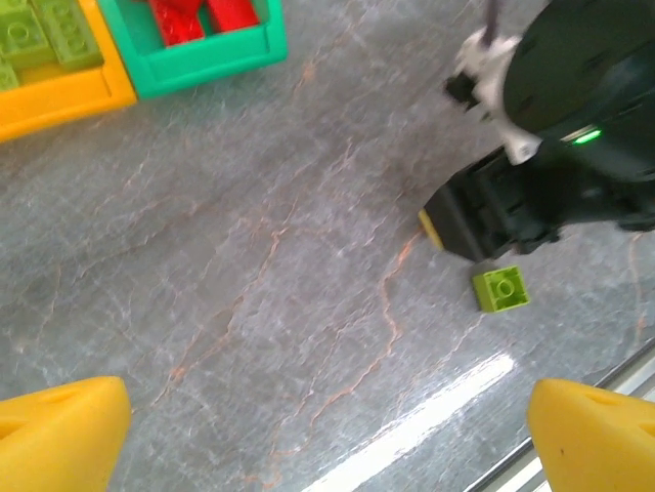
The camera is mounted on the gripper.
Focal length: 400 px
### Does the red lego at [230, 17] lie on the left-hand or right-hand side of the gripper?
left

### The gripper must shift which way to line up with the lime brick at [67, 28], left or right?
left

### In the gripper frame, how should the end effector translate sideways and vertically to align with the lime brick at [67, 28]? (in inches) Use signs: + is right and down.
-8, -4

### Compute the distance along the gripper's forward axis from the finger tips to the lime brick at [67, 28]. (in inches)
11

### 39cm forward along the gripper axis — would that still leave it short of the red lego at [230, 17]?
no

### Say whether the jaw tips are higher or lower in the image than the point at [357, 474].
higher

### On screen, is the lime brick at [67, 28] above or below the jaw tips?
above

